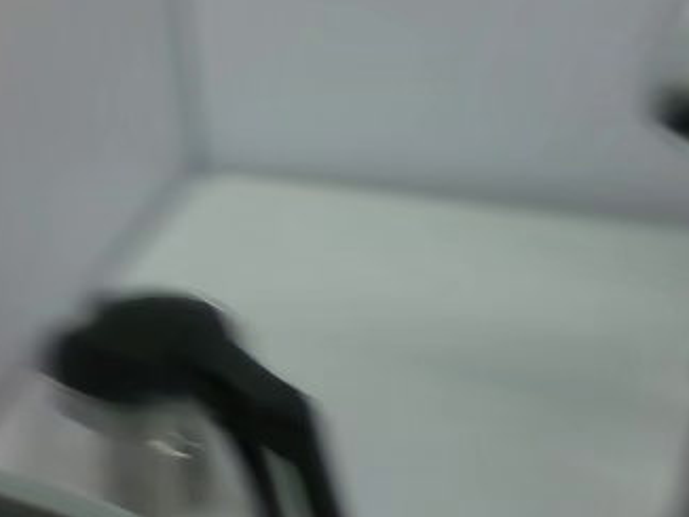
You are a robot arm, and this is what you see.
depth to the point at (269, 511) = 54.4cm
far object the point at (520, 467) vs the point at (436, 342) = the point at (436, 342)
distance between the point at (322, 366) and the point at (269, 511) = 19.8cm
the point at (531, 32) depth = 85.5cm
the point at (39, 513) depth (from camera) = 33.2cm
